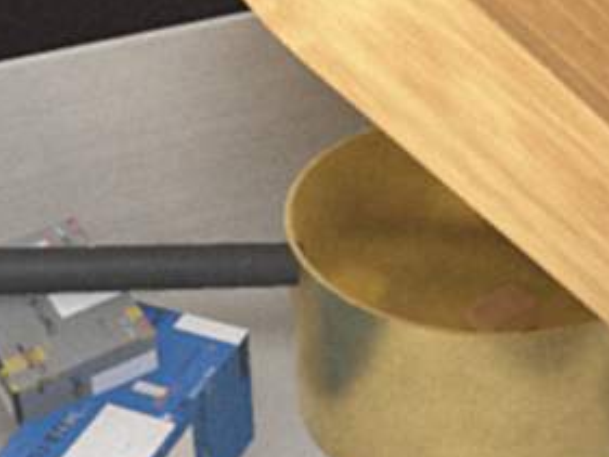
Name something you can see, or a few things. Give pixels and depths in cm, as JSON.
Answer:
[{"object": "block", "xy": [503, 310], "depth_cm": 76.9}, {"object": "box", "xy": [55, 338], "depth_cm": 62.5}]

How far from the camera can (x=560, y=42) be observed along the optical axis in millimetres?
712

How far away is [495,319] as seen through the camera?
2.504ft

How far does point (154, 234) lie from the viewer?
798 millimetres

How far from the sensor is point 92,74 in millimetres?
727

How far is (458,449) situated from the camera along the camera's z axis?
2.101ft

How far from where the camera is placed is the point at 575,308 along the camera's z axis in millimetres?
791
